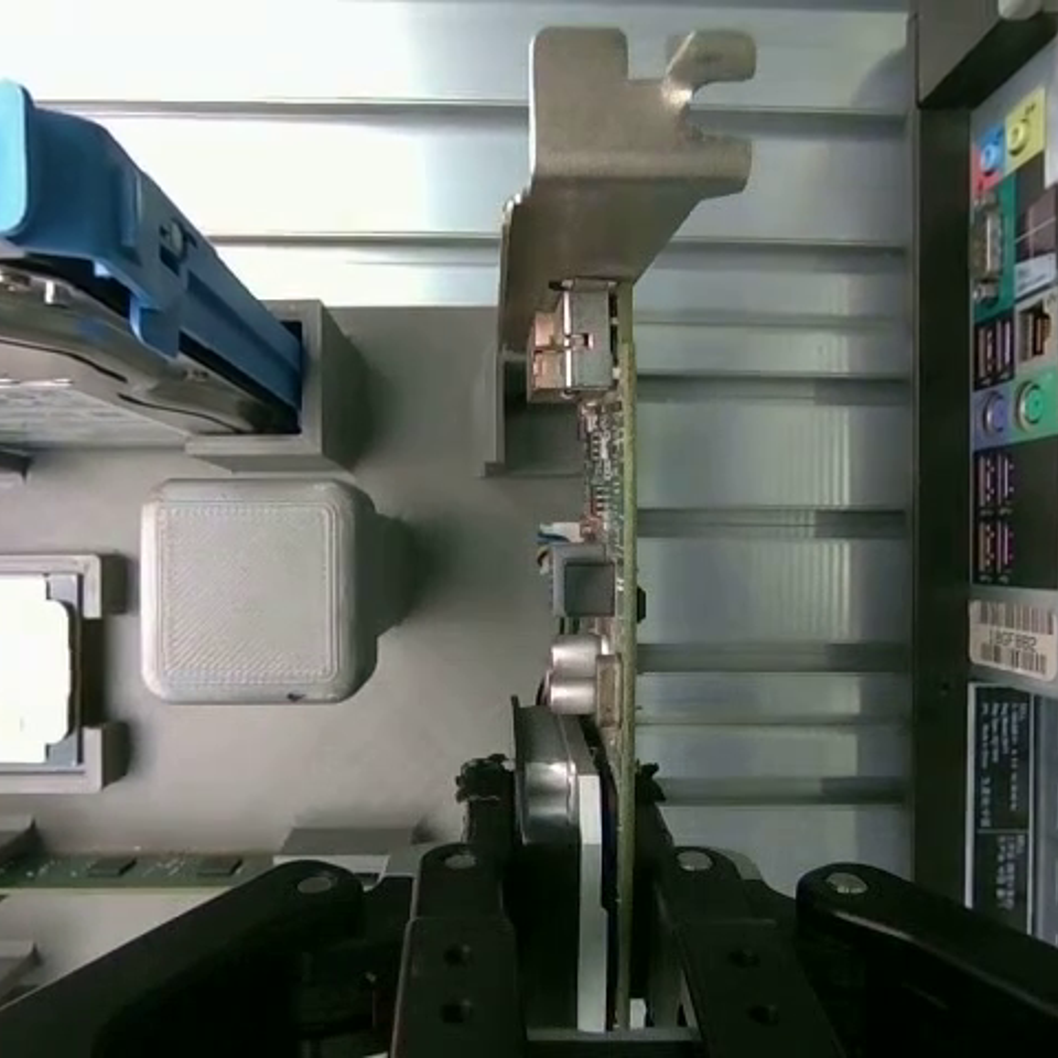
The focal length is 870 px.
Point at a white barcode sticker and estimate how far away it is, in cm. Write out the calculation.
Pixel: (1010, 633)
Edge pixels: (1013, 602), (1013, 671)
Apparent size = 671 - 602 = 69 px
Physical size ≈ 1.7 cm
Depth = focal length · physical size / apparent size = 870 · 1.7 / 69 = 21.4 cm
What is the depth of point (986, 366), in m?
0.233
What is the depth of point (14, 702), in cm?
23.1
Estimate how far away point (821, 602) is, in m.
0.255
